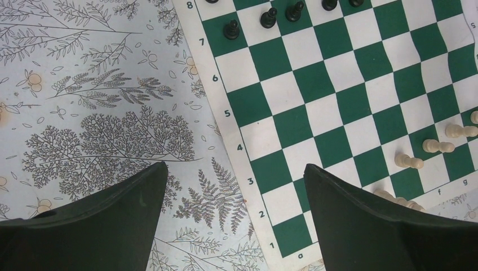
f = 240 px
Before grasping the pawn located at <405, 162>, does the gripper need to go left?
No
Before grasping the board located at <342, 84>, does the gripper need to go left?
No
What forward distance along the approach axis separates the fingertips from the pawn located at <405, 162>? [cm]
Approximately 6.9 centimetres
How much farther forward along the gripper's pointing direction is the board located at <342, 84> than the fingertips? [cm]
Approximately 13.2 centimetres
